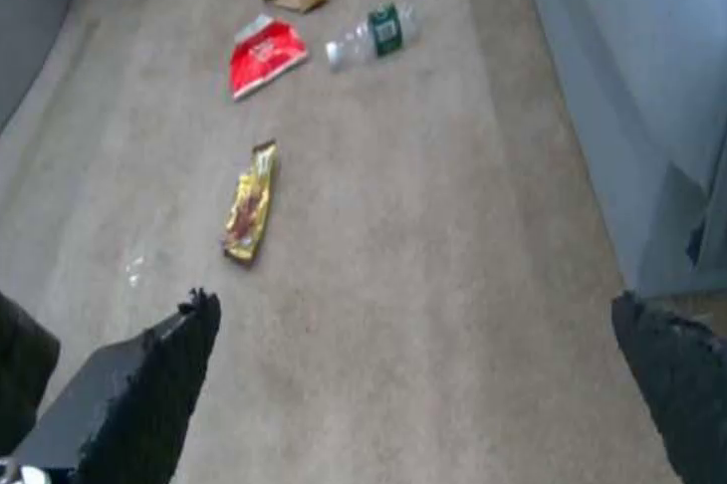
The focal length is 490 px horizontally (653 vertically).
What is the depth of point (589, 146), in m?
0.681
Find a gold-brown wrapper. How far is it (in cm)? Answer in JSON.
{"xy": [250, 201], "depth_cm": 80.9}
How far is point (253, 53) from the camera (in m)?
0.978
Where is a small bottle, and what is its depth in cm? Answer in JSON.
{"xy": [372, 35], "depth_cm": 92.4}
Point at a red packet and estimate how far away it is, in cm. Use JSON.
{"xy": [265, 54], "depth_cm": 97.8}
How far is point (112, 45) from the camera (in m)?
1.219
